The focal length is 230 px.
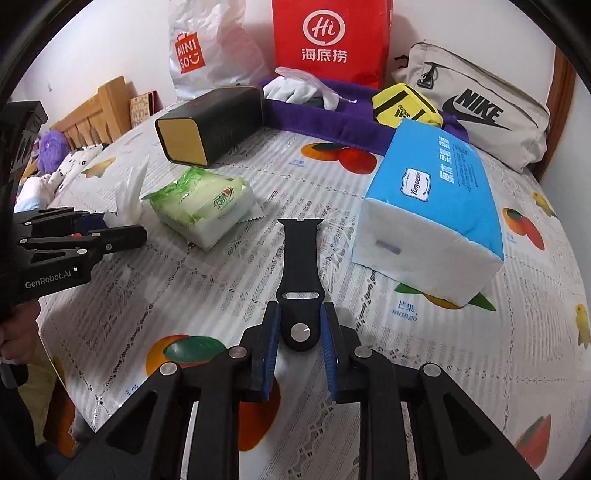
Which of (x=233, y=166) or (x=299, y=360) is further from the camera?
(x=233, y=166)

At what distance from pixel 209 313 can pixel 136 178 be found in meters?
0.13

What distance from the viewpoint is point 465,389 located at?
3.53 inches

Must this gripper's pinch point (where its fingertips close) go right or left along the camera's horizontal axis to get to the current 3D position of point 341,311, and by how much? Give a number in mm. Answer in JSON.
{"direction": "right", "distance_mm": 23}

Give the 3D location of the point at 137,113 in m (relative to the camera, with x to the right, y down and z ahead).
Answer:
(-0.646, -0.549, 0.604)

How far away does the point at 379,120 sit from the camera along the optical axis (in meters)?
0.25

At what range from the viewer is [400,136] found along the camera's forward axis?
0.15 metres

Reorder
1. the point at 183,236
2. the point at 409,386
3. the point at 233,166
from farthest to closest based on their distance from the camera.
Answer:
the point at 233,166, the point at 183,236, the point at 409,386

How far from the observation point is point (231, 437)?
0.04 meters

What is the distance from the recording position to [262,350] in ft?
0.26

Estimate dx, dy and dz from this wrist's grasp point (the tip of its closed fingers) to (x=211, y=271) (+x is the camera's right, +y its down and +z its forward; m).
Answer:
(-0.059, -0.023, 0.012)

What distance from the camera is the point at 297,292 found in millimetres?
131

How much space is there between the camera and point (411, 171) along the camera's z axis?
0.12m

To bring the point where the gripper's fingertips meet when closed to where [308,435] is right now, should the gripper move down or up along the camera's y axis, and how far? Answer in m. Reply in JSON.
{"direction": "down", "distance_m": 0.055}

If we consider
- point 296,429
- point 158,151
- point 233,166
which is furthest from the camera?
point 158,151

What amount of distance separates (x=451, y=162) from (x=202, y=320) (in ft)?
0.63

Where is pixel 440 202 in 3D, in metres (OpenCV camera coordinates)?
(0.073, -0.025, 0.100)

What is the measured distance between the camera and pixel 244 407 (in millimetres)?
93

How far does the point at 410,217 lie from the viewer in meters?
0.10

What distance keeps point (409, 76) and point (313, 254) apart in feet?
1.42

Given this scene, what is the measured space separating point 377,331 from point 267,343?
66 millimetres

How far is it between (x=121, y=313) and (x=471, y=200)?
23.7 cm

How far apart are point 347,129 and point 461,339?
0.766 ft

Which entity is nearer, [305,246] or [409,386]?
[409,386]

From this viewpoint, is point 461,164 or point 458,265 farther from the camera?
point 461,164

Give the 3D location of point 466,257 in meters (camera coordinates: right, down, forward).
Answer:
(0.087, 0.003, 0.096)

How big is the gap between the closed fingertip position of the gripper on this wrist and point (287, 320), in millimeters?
12
